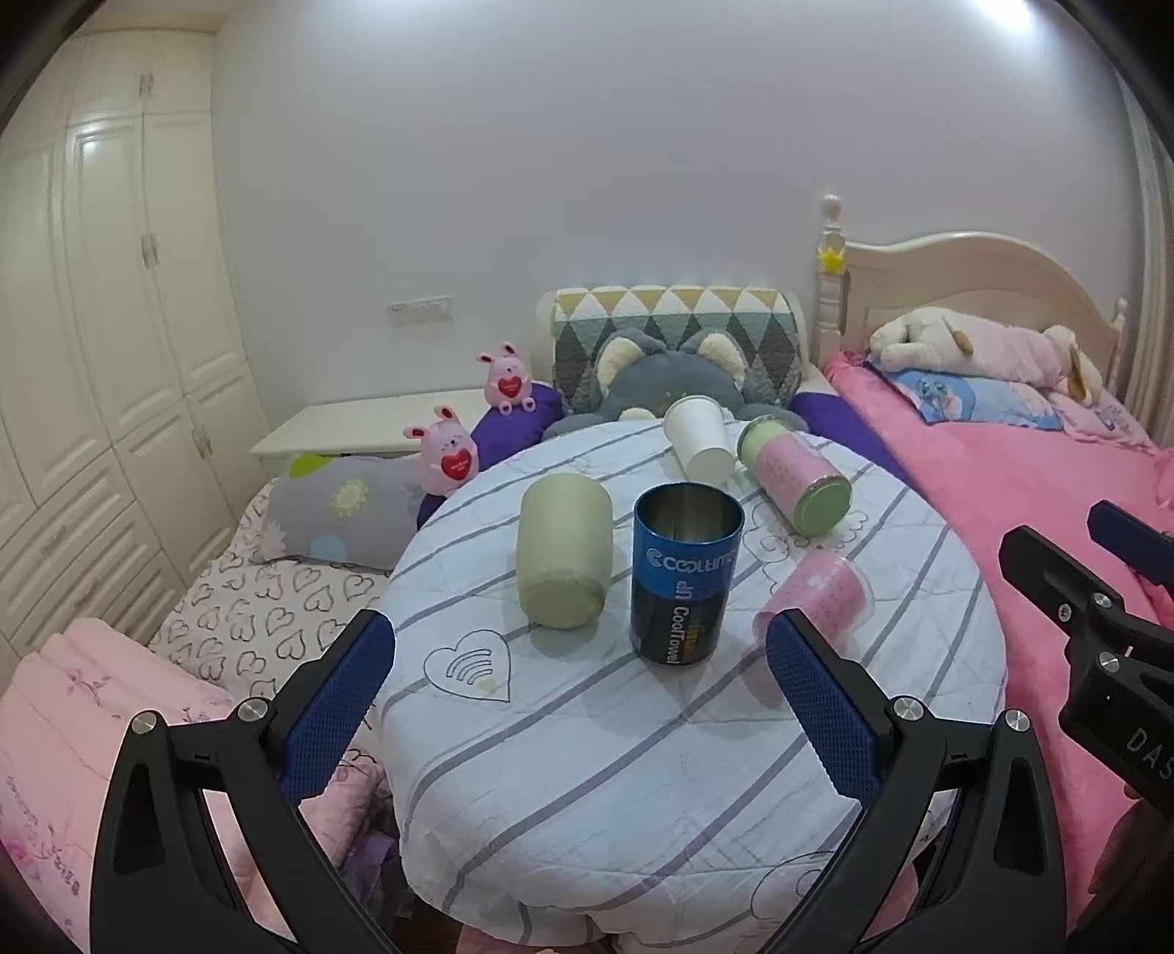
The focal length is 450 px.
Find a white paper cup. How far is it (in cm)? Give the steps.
Pixel: (698, 437)
Opposite edges: (670, 445), (728, 436)
Apparent span = √((728 - 670)² + (445 - 436)²) = 59 px
Real span ≈ 6.3 cm
Depth = focal length × real span / apparent span = 450 × 6.3 / 59 = 48.1 cm
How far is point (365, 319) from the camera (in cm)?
140.0
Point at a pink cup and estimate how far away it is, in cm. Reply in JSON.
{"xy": [819, 599], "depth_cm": 24.8}
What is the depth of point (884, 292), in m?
1.04
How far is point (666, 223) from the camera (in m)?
1.10
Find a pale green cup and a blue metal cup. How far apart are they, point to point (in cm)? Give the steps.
Pale green cup: at (563, 560), depth ≈ 30.1 cm
Blue metal cup: at (687, 577), depth ≈ 23.9 cm
Difference in the image plane ≈ 6.9 cm
Depth difference = 30.1 - 23.9 = 6.2 cm
Distance = √(difference in the image plane² + depth difference²) = √(6.9² + 6.2²) = 9.3 cm
